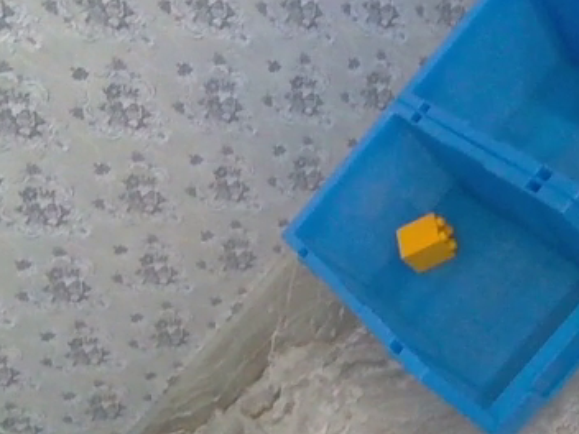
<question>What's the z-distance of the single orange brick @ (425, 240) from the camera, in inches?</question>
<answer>22.2 inches.</answer>
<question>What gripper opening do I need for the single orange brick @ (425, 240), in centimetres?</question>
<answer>5.3 centimetres.</answer>
